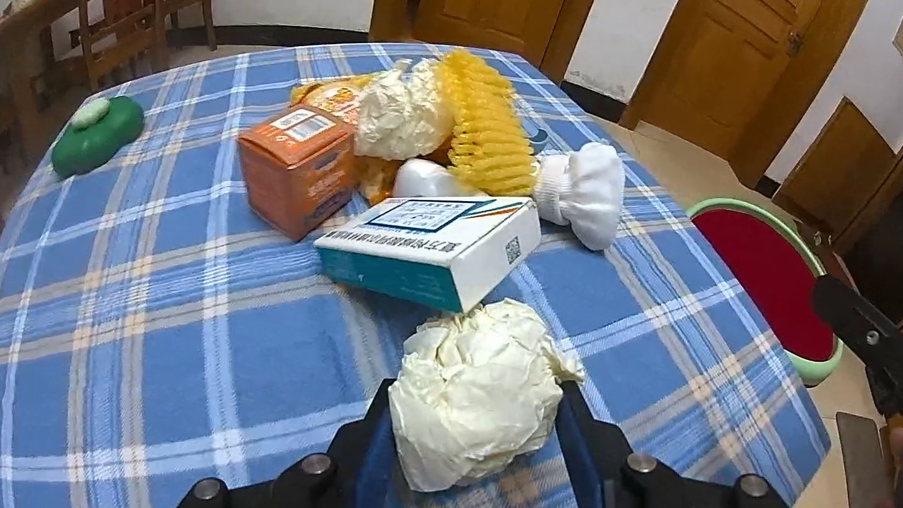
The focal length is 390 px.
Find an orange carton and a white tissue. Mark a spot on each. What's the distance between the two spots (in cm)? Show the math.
Orange carton: at (297, 161), depth: about 14.7 cm
White tissue: at (476, 395), depth: about 9.9 cm
Gap across the image: about 11.4 cm
Depth gap = 14.7 - 9.9 = 4.8 cm
Distance = sqrt(gap across the image^2 + depth gap^2) = sqrt(11.4^2 + 4.8^2) = 12.4 cm
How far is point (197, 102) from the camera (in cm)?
24.0
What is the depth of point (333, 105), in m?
0.203
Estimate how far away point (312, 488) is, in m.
0.064
